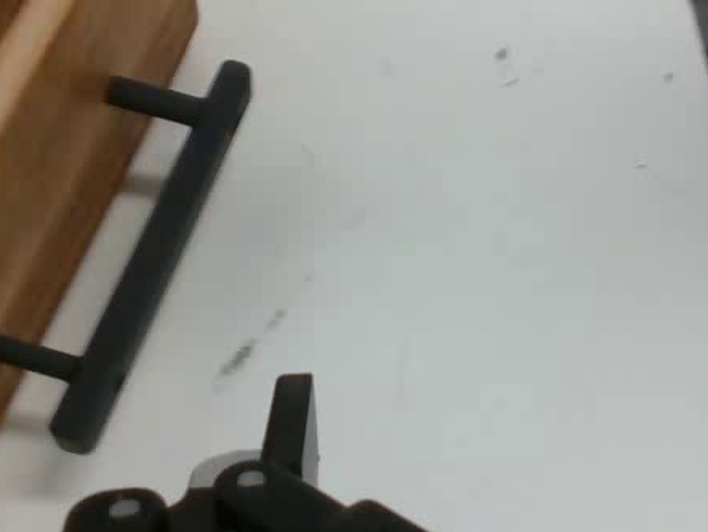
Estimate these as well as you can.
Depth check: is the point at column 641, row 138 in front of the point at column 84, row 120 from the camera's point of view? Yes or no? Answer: No
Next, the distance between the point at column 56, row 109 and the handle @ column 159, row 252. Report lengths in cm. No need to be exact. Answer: 7 centimeters
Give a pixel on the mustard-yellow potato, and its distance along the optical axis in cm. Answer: Mustard-yellow potato not visible
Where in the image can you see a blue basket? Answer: Not found
